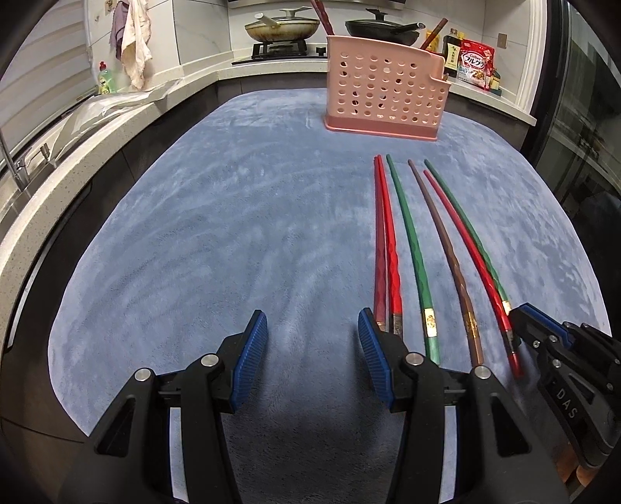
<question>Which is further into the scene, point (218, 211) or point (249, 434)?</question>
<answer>point (218, 211)</answer>
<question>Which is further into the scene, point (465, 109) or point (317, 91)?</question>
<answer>point (465, 109)</answer>
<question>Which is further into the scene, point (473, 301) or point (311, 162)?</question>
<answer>point (311, 162)</answer>
